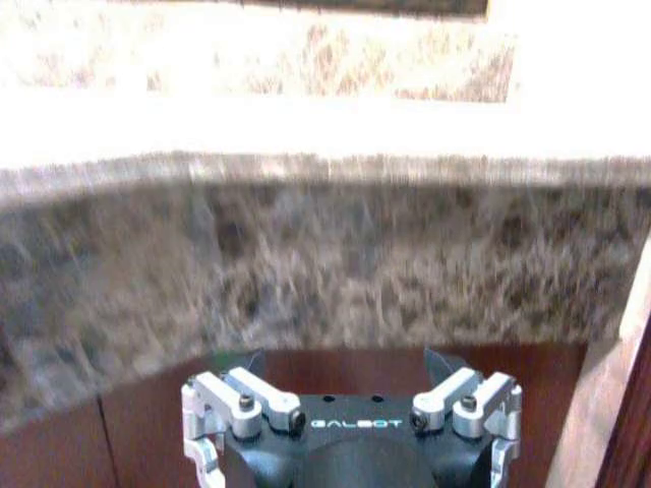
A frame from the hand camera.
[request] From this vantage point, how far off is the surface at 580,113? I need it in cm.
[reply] 50.2 centimetres
